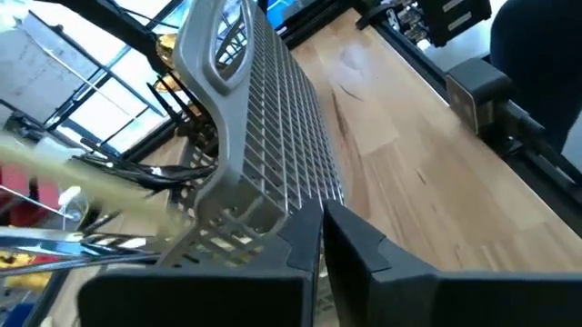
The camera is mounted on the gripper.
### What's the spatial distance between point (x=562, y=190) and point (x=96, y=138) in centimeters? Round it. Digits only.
447

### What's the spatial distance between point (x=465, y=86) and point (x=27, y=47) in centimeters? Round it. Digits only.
397

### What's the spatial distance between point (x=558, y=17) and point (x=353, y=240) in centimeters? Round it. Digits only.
59

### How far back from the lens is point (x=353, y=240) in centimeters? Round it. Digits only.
7

